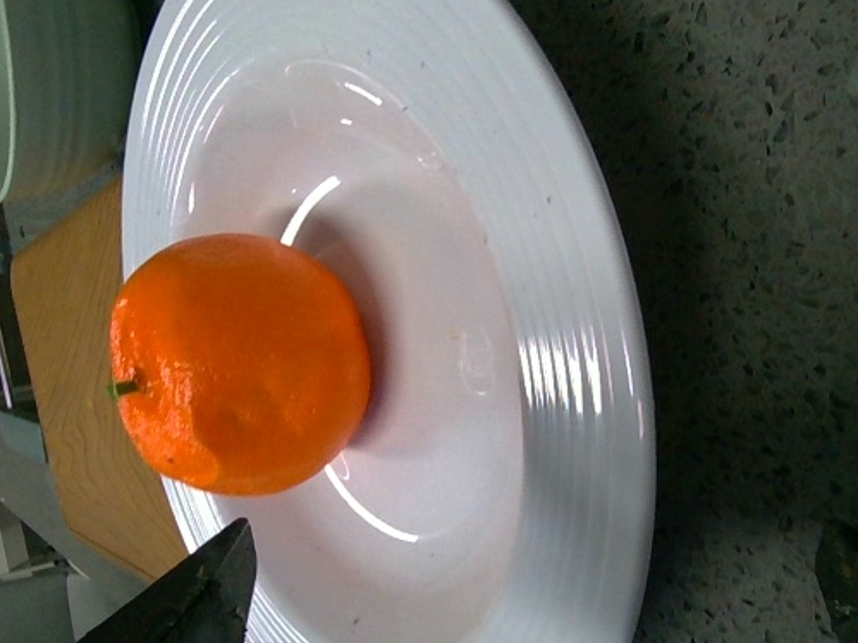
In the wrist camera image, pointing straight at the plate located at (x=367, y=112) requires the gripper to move up.
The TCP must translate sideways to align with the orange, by 63 millimeters left.
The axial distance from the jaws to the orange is 70 millimeters.
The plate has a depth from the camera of 161 millimeters.
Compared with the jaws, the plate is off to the left.
